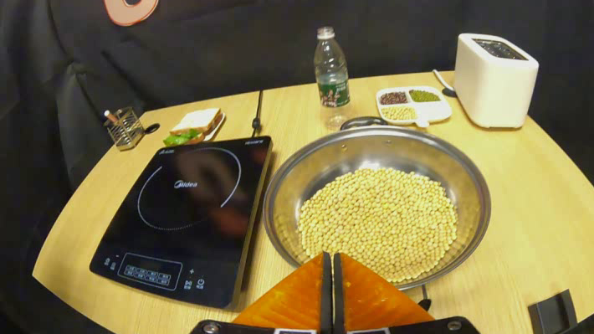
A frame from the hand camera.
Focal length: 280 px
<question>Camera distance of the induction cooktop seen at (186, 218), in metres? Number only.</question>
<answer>0.334</answer>
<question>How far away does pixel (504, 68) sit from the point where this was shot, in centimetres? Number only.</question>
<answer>30.3</answer>
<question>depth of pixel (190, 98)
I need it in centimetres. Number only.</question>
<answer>80.3</answer>
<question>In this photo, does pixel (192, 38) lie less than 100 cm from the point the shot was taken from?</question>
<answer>yes</answer>
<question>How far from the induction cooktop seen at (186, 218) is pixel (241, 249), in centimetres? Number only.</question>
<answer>10.4</answer>
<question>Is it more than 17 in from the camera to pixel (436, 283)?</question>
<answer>no</answer>
